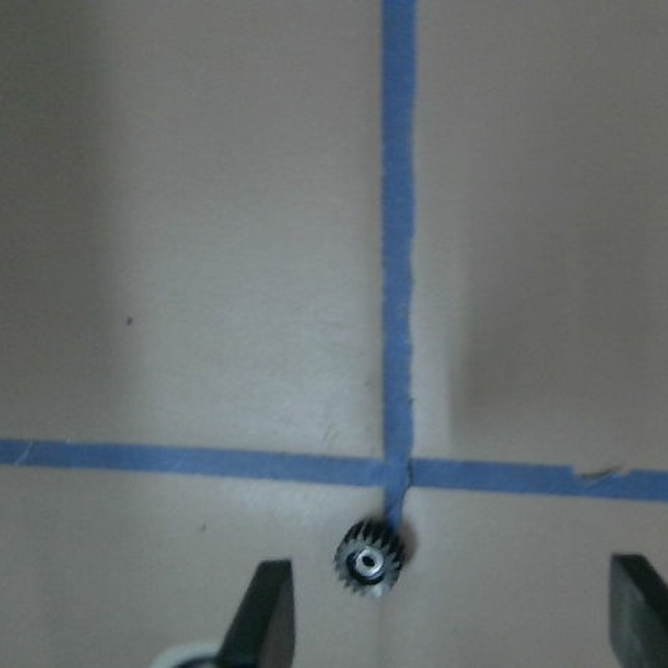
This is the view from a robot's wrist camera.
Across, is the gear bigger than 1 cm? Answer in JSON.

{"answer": true}

